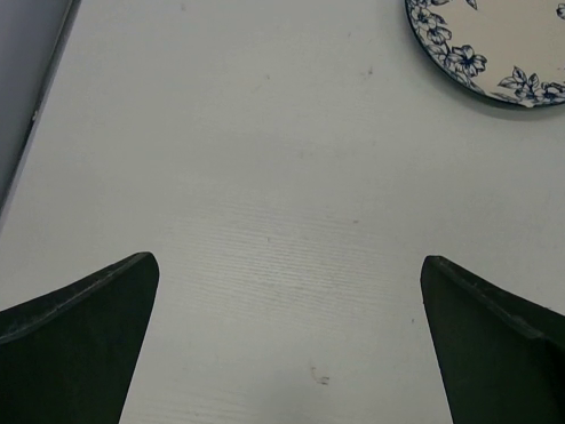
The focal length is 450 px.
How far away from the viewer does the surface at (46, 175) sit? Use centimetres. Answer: Around 39.0 centimetres.
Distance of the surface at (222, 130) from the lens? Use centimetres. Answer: Maybe 39.5 centimetres.
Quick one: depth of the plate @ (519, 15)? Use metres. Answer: Maybe 0.417 metres.
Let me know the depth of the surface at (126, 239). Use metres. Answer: Looks like 0.371 metres.
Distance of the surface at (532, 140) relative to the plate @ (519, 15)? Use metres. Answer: It comes to 0.130 metres.
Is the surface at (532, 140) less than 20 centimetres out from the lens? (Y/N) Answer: N.
